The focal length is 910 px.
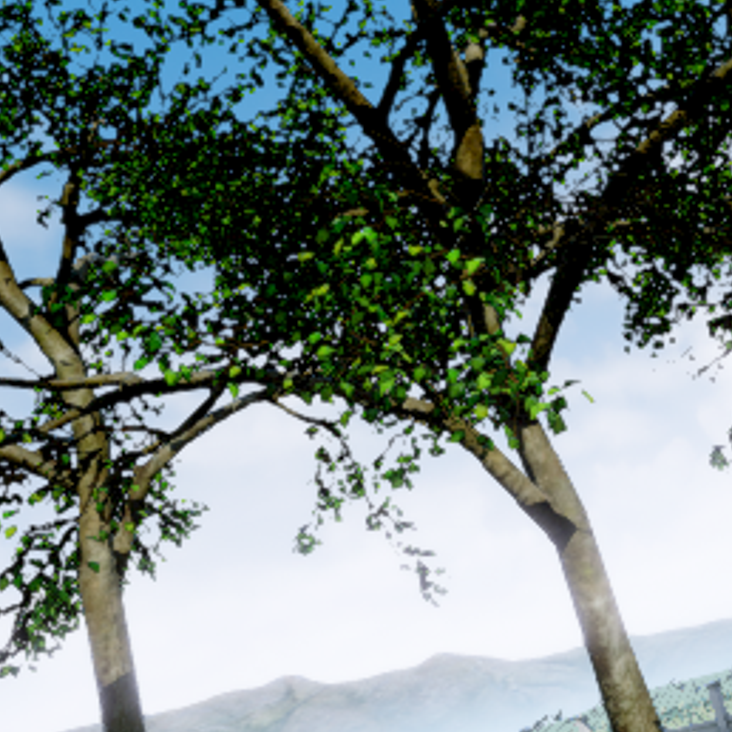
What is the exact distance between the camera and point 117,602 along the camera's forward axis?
24434 mm

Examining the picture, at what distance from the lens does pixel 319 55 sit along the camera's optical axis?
46.7 feet

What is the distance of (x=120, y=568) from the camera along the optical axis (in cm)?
2504

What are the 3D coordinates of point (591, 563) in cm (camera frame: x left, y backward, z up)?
(-329, -1260, -282)

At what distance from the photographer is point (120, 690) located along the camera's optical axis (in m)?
23.6

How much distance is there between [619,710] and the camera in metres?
11.7

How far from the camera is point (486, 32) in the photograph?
17173 mm

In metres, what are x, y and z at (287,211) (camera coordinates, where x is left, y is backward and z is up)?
(1.25, -17.76, 2.92)

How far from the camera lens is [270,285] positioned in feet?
31.7

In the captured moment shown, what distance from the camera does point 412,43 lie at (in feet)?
44.4

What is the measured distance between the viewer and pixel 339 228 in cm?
701
